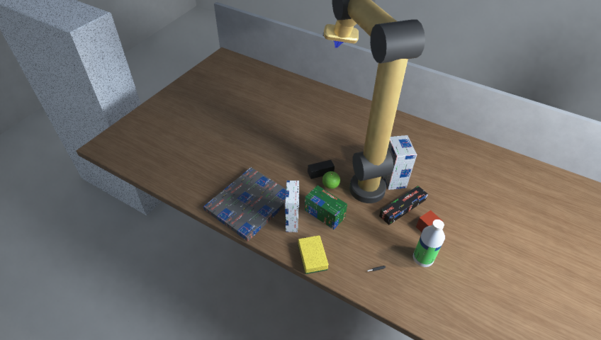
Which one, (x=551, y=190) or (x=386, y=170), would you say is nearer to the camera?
(x=386, y=170)

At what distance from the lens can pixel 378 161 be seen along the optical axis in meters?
1.320

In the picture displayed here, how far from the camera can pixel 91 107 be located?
193.9 centimetres

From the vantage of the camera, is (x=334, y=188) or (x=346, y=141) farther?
(x=346, y=141)

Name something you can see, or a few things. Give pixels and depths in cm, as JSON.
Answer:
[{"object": "box", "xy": [292, 205], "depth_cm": 124.5}, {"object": "sponge", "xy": [312, 254], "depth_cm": 125.3}]

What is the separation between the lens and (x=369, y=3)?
3.836 feet

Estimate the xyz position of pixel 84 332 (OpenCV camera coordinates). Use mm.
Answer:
(-1045, 787, 2003)

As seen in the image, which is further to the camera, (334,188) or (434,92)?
(434,92)

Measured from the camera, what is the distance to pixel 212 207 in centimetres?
138.4

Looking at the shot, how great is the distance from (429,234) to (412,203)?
0.736ft

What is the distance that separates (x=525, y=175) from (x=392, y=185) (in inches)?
20.46

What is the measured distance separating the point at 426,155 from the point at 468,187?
201mm

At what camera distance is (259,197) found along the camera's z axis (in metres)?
1.417

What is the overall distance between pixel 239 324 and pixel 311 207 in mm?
992

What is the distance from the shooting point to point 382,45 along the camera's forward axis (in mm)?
1026

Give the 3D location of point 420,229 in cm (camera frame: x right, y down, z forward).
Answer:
(39.3, 19.3, 135.2)

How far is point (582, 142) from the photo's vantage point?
57.64 inches

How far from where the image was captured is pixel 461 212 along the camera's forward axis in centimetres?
141.6
